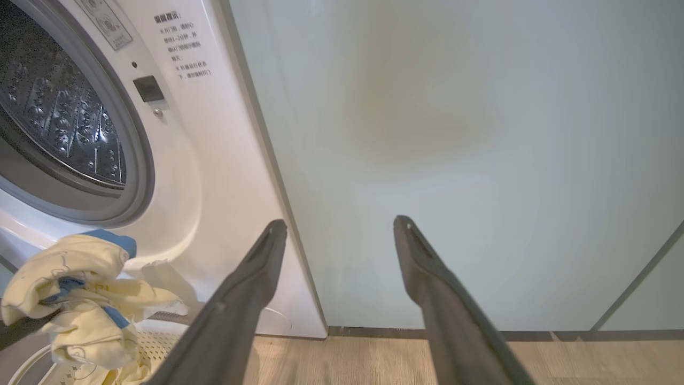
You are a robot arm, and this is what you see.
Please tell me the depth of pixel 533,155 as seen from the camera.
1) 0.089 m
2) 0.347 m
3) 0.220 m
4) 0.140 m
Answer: 3)
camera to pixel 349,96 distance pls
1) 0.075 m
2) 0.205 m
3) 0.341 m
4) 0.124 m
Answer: 2)
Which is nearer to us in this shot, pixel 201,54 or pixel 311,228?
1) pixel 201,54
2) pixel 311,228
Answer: 1)
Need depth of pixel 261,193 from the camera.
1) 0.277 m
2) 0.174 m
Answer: 1)
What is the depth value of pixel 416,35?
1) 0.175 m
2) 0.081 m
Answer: 1)
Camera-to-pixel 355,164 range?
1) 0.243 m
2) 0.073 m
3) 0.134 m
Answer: 1)
